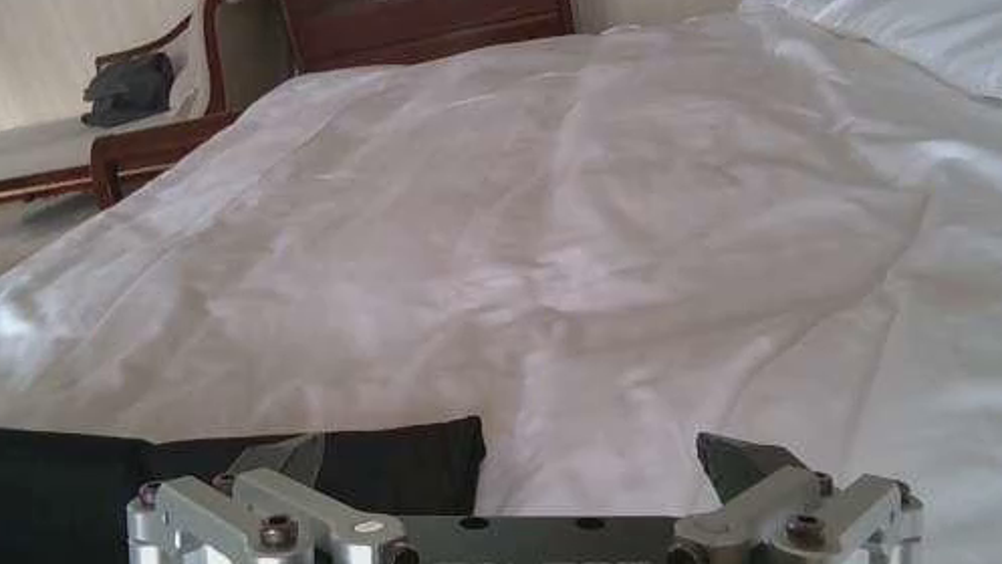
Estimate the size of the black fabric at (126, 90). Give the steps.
Actual size ≈ 38.5 cm
Edge pixels: (88, 102), (171, 77)
Apparent size = √((171 - 88)² + (102 - 77)²) = 87 px
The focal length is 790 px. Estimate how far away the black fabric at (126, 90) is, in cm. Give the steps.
Distance = focal length · actual size / apparent size = 790 · 38.5 / 87 = 349.6 cm
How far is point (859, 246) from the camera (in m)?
0.56
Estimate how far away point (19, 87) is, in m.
4.03
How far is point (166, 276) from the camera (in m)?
0.74
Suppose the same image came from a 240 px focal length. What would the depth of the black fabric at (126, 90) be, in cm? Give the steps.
Distance = focal length · actual size / apparent size = 240 · 38.5 / 87 = 106.2 cm
